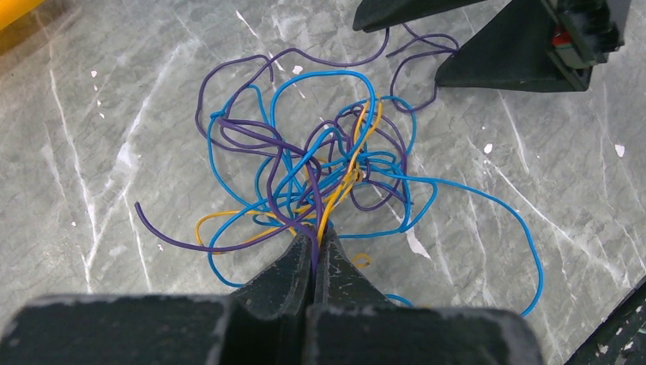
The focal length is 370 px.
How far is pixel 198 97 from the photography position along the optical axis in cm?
24.1

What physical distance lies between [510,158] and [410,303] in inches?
4.87

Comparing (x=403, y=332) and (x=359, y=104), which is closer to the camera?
(x=403, y=332)

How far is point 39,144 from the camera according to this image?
22.2cm

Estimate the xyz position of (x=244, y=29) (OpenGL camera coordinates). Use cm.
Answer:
(-5.3, 10.5, -25.8)

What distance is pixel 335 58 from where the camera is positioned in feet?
0.852

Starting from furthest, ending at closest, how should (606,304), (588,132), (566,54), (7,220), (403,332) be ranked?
(588,132) → (606,304) → (7,220) → (566,54) → (403,332)

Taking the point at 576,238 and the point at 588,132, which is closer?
the point at 576,238

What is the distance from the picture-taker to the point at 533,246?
9.39 inches

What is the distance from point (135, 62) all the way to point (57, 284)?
0.140m

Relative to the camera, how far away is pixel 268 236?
21.9cm

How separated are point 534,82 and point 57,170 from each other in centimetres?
27.9

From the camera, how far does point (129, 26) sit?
0.817 feet

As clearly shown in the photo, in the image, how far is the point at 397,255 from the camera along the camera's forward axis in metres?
0.227

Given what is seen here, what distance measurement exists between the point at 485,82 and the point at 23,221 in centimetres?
27.9

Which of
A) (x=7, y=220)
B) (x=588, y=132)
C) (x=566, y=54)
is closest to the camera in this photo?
(x=566, y=54)

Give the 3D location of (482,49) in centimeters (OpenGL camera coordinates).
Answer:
(9.9, 8.3, -22.6)

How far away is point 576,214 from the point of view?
0.814 feet

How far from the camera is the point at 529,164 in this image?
0.834 feet

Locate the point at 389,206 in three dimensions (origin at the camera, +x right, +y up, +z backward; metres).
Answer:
(0.042, -0.015, -0.235)

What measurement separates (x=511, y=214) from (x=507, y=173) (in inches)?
1.14

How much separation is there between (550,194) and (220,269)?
0.223m

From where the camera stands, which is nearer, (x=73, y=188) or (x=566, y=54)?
(x=566, y=54)
